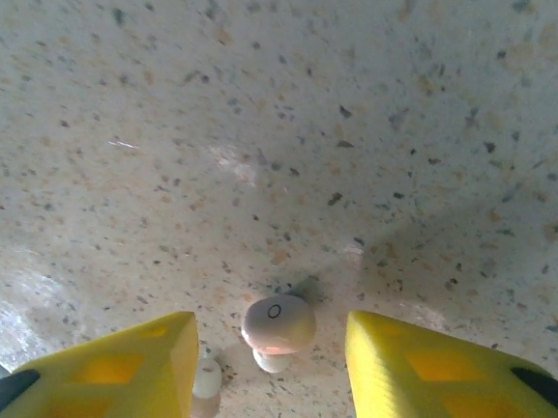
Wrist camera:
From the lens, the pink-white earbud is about 10 cm away.
